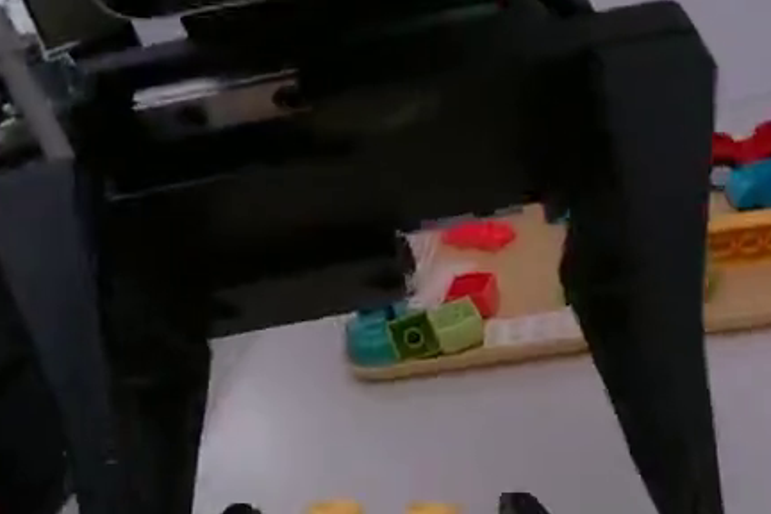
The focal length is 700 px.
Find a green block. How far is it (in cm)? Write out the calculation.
Pixel: (457, 320)
Edges: (448, 302), (468, 348)
Size in pixels = √((468 − 448)² + (348 − 302)²) = 50 px
Real size ≈ 3.6 cm
Depth = focal length × real size / size in pixels = 700 × 3.6 / 50 = 50.4 cm
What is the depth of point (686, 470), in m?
0.10
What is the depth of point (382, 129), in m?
0.13
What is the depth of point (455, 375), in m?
0.47
